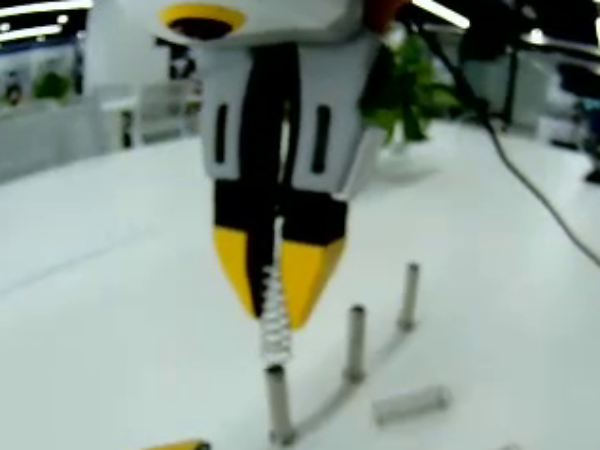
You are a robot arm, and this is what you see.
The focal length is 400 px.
**Say which is nearer to the lens: pixel <165, 174> or pixel <400, 199>.
(a) pixel <165, 174>
(b) pixel <400, 199>**
(b)

**Say which is nearer to the lens: pixel <411, 53> or pixel <529, 354>.
(a) pixel <529, 354>
(b) pixel <411, 53>**
(a)

**Say which is nearer to the lens: pixel <496, 227> or pixel <506, 248>.
(a) pixel <496, 227>
(b) pixel <506, 248>**
(b)

**Range to pixel <184, 237>?
(a) 1041 mm
(b) 2165 mm
(c) 500 mm**
(c)

**What's the spatial distance between pixel <496, 227> and pixel <184, 237>?
(a) 2032 mm
(b) 4352 mm
(c) 949 mm
(d) 443 mm**
(d)

**What distance separates pixel <529, 354> from pixel <400, 199>?
(a) 149 mm
(b) 246 mm
(c) 407 mm
(d) 672 mm**
(c)

